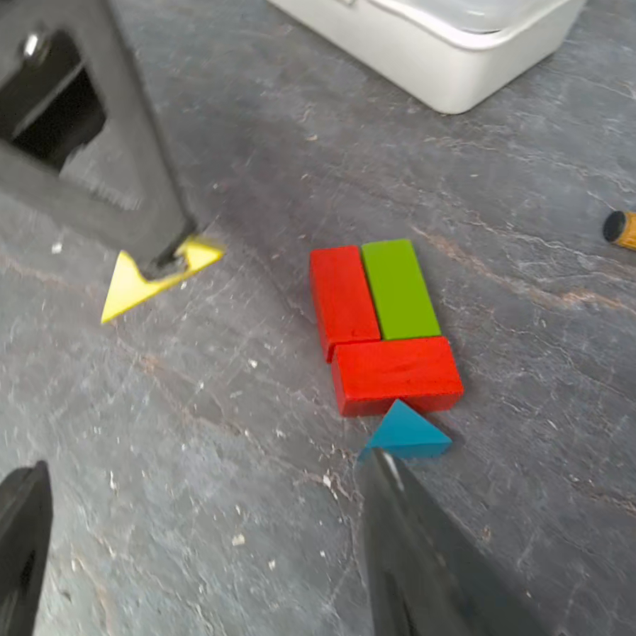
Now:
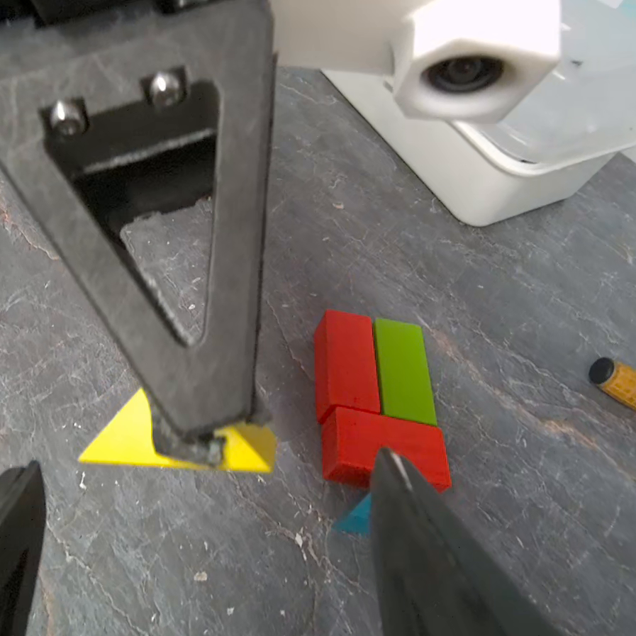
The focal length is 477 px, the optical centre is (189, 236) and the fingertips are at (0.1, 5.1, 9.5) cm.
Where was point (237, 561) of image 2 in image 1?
[271, 517]
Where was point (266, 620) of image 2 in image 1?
[308, 564]
